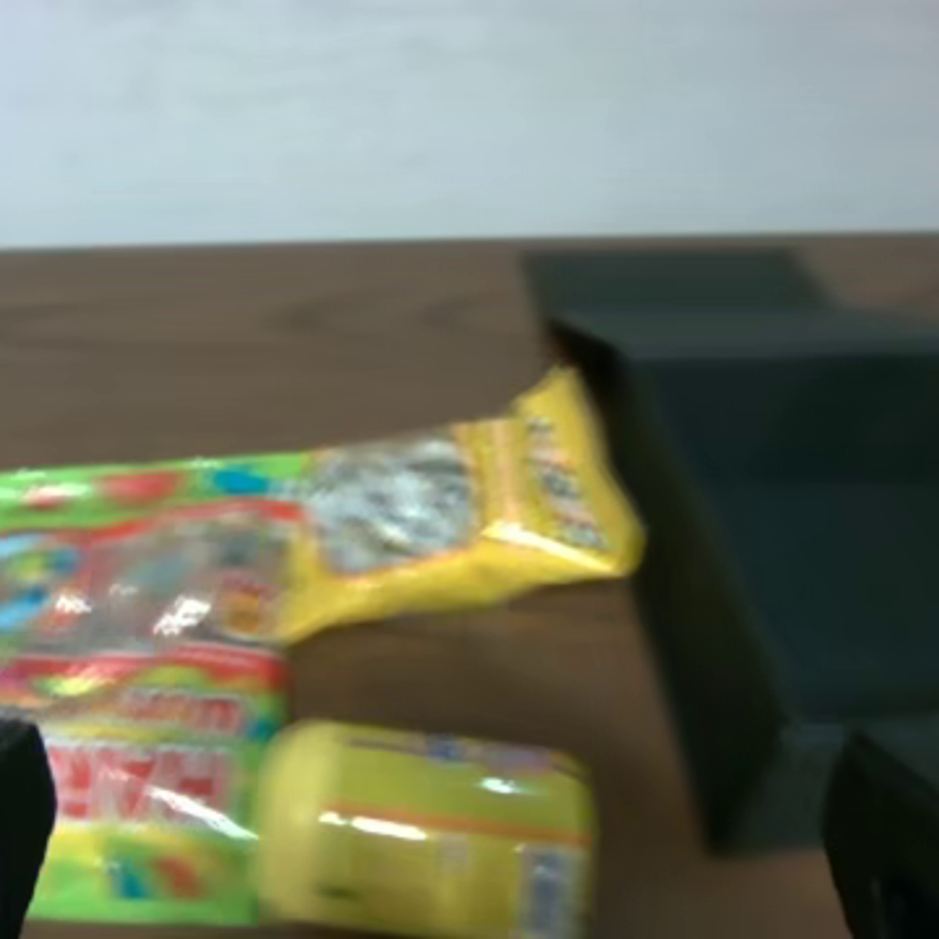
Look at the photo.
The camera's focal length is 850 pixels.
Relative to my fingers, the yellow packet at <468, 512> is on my right.
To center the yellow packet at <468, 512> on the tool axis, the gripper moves 0.015 m to the right and 0.100 m down.
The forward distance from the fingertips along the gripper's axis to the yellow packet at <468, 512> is 0.240 m.
